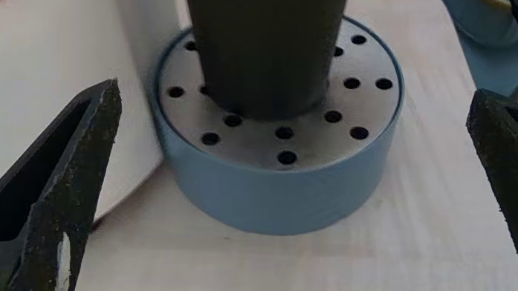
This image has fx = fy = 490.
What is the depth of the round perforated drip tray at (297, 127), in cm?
22.1
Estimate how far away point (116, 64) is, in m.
0.198
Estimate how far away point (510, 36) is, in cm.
75.5
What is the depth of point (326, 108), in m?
0.228
